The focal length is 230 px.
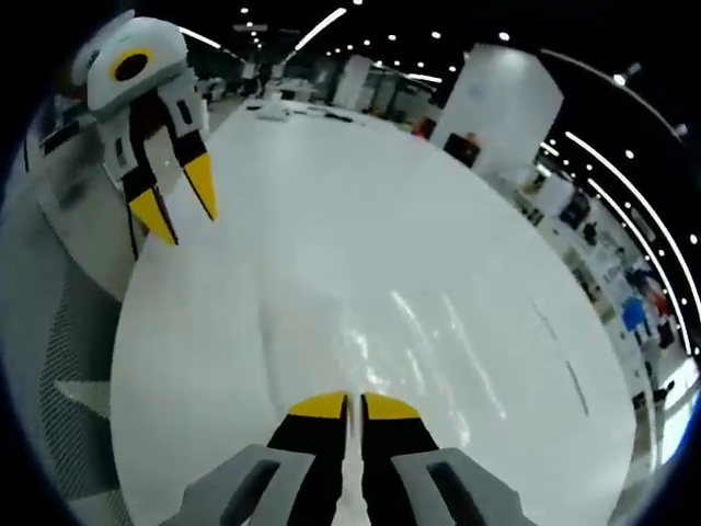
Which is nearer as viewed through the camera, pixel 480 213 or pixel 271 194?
pixel 271 194

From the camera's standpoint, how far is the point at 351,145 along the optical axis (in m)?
0.58

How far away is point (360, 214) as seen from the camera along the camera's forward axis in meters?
0.33

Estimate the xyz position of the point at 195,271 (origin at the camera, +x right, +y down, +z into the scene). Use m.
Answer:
(-0.147, -0.008, 0.183)

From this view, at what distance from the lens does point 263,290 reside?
0.19 meters

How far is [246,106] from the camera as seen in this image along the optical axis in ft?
2.48

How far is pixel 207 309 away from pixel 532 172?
2.76 meters

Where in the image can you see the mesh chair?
(65, 362)

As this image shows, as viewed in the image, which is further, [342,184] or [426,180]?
[426,180]

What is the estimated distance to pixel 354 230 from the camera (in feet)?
0.97

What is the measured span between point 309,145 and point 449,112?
8.901ft

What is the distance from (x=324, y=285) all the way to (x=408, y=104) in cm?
515.5

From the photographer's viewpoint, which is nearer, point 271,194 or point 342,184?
point 271,194

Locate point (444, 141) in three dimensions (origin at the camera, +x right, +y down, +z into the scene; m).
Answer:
(1.121, -1.676, 2.300)

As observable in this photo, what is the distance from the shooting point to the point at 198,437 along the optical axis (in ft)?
0.33

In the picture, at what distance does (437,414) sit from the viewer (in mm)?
161

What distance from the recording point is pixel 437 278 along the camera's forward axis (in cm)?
28.0

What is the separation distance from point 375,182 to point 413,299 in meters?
0.29

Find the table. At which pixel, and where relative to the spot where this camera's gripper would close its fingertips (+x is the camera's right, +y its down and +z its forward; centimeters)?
[383, 218], offset (3.7, -14.7, 21.1)

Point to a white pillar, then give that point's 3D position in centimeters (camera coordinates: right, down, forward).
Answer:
(493, 104), at (152.7, -189.0, 160.5)
